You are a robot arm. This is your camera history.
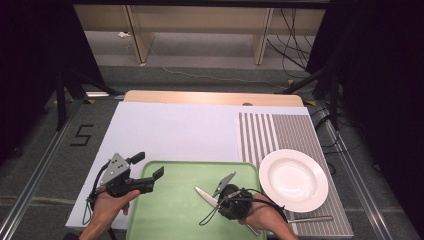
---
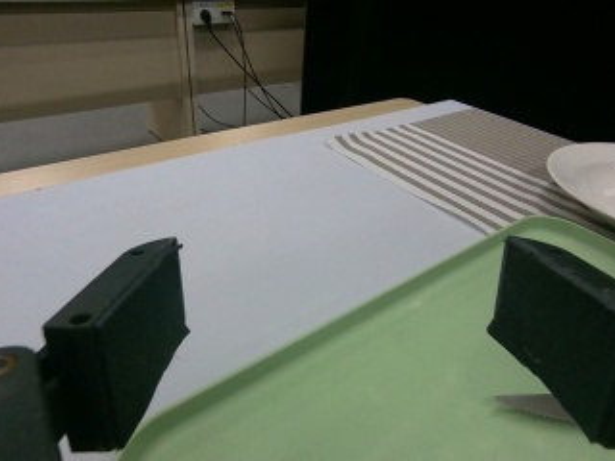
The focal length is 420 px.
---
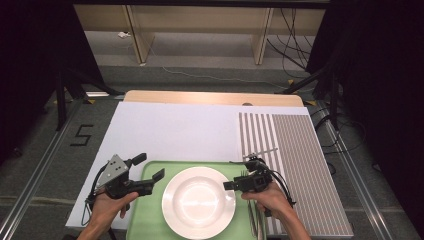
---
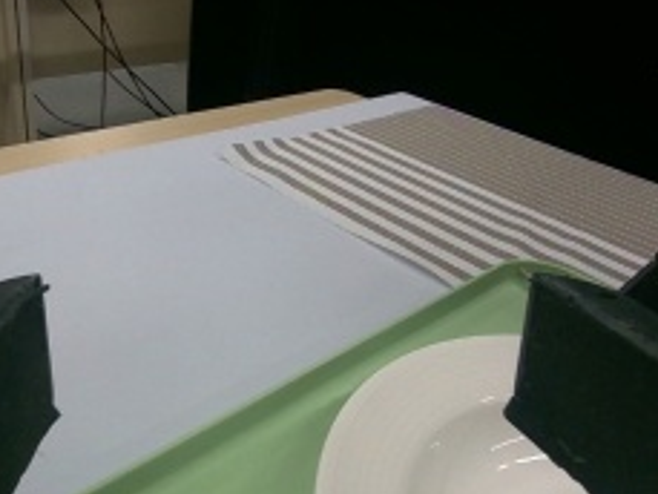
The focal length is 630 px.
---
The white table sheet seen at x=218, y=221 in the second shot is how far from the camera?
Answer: 35.8 centimetres
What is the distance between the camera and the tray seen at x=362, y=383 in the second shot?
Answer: 22.6 centimetres
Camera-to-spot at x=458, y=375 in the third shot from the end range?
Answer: 23.2 centimetres
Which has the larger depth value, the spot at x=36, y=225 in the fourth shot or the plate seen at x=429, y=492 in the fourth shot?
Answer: the spot at x=36, y=225 in the fourth shot
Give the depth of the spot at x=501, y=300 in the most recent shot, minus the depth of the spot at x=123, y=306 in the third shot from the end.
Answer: 30.6 centimetres
